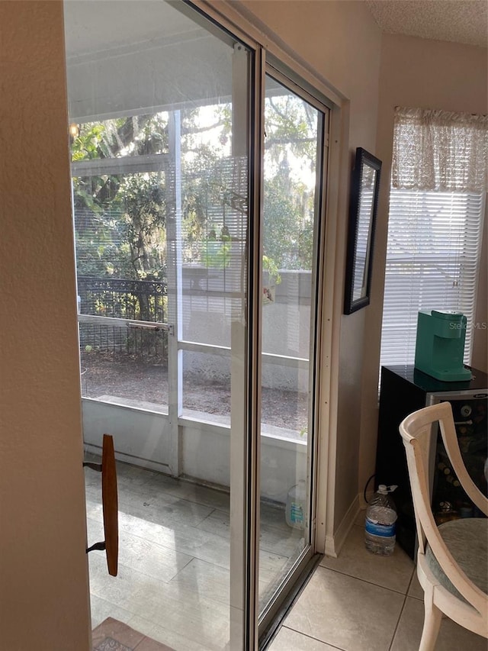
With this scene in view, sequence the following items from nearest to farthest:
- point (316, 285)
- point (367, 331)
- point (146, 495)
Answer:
1. point (146, 495)
2. point (316, 285)
3. point (367, 331)

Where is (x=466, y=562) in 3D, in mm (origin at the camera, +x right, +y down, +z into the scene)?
(739, 786, 1621)

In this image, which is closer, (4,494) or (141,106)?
(4,494)

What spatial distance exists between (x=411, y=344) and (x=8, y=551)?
2607 mm

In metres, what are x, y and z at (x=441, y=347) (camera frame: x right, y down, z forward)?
(0.98, 0.11, 2.42)

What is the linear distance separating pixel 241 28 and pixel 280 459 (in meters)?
1.57

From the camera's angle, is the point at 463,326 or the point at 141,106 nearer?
the point at 141,106

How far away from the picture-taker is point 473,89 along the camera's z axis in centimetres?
268

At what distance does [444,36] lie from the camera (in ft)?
8.32

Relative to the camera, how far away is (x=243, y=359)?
162 cm

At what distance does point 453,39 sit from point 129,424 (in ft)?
8.60

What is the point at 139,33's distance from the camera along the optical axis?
1157 mm

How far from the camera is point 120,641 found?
1.17 meters

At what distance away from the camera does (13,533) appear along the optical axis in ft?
2.25

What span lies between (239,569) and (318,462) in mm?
792

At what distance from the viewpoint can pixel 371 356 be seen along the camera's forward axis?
2.81 meters

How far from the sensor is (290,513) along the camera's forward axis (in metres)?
2.22

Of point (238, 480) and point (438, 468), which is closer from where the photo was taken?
point (238, 480)

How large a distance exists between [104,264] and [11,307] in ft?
1.34

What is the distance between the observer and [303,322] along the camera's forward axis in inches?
84.5

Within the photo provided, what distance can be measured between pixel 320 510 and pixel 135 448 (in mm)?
1484

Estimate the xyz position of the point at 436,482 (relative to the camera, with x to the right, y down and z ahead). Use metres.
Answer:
(0.92, 0.75, 2.32)

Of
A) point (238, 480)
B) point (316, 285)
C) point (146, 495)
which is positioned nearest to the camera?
point (146, 495)
